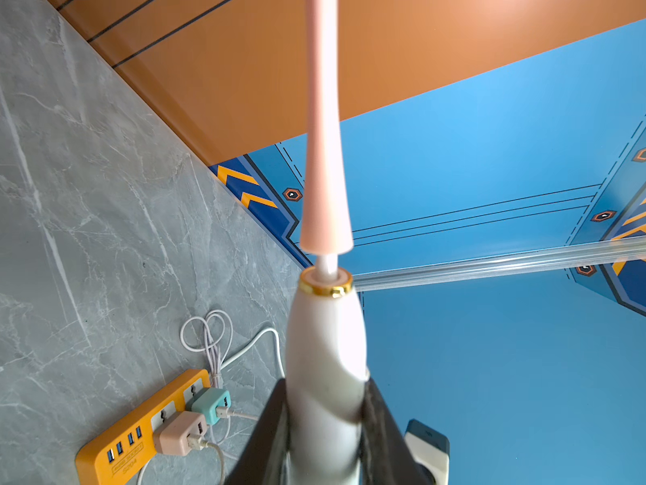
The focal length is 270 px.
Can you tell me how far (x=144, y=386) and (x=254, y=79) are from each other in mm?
437

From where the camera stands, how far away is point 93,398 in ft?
1.021

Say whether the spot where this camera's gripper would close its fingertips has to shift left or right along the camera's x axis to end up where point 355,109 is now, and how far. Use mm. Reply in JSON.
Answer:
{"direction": "right", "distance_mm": 52}

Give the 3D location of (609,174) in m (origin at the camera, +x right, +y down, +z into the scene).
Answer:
(0.556, -0.123, 0.516)

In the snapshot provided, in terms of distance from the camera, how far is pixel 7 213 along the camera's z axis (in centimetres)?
26.8

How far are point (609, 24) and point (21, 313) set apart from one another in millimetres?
718

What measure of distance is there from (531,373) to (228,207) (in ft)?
2.712

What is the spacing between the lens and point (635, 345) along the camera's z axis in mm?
635

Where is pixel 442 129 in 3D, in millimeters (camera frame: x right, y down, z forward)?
(209, -184, 468)

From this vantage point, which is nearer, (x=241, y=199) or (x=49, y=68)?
(x=49, y=68)

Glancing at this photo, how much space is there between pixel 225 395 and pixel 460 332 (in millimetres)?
669

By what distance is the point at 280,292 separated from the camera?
2.364 feet

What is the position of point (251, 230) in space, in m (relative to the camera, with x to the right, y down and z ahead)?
(-0.168, -0.027, 0.642)

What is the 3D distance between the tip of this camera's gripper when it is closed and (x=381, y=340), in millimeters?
820

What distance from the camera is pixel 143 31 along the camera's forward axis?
14.49 inches

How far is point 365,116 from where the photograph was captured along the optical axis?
45.9cm

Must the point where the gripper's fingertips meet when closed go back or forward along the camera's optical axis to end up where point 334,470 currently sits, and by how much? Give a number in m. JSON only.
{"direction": "back", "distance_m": 0.023}

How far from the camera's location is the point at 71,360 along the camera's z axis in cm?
29.9

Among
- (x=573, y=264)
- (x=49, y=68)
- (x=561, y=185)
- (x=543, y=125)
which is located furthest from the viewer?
(x=573, y=264)

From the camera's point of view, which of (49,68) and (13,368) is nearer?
(13,368)

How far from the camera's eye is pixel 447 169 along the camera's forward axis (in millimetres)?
538

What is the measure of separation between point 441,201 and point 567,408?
542mm

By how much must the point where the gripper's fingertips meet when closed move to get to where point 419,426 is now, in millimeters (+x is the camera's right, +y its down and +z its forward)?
(71, 80, 109)

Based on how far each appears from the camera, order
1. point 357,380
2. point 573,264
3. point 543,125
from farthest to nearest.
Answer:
point 573,264
point 543,125
point 357,380

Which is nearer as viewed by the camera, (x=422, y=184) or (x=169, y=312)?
(x=169, y=312)

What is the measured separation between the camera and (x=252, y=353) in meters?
0.579

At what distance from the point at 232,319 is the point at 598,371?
0.849 meters
